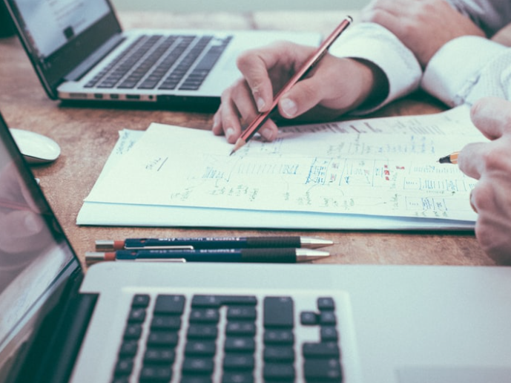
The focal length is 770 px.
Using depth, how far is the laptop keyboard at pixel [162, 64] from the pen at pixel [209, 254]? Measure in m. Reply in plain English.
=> The direct distance between the laptop keyboard at pixel [162, 64] and the pen at pixel [209, 254] works out to 0.322 m.
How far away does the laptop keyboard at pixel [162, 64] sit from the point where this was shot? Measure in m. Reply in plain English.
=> The z-distance from the camera to the laptop keyboard at pixel [162, 64] is 0.738 m.
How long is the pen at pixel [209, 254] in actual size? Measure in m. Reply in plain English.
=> At full length, the pen at pixel [209, 254] measures close to 0.142 m.
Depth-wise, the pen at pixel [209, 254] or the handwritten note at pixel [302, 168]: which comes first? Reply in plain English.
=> For the pen at pixel [209, 254] versus the handwritten note at pixel [302, 168], closer to the camera is the pen.
